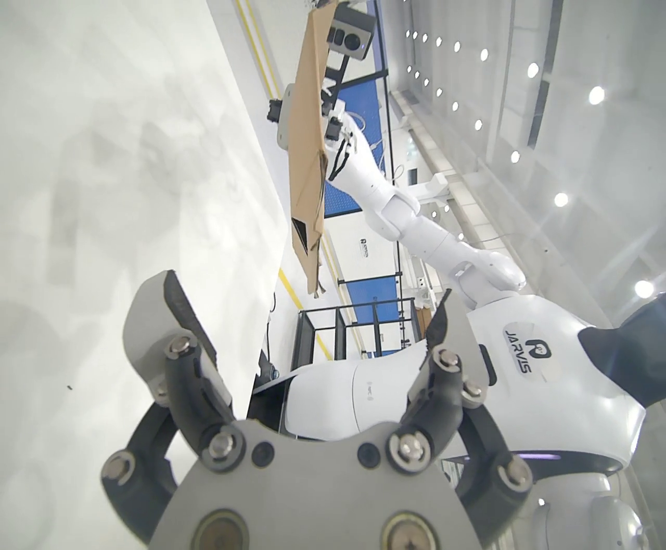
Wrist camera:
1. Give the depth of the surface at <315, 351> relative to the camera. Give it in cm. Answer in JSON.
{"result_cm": 273.4}
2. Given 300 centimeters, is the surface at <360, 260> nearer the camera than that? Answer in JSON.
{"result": false}
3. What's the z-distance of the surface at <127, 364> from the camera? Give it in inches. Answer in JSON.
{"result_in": 9.0}
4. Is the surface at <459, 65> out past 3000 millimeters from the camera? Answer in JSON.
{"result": true}
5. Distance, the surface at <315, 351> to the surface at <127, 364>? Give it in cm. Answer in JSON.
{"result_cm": 260.7}
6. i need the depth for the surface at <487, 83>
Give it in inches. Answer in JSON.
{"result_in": 151.7}
